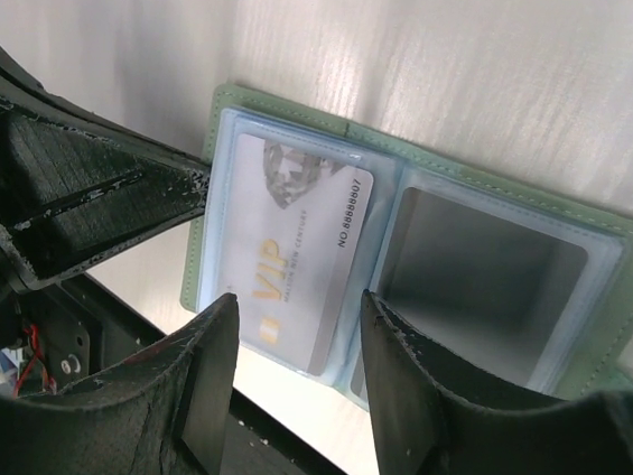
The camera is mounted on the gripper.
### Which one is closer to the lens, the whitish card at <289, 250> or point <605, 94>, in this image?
point <605, 94>

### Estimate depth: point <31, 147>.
6.0 inches

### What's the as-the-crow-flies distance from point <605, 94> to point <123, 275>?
9.6 inches

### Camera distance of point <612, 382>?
5.0 inches

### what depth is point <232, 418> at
9.0 inches

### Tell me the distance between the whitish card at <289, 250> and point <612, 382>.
4.4 inches

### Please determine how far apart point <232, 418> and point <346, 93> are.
6.8 inches

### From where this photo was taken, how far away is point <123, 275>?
10.1 inches

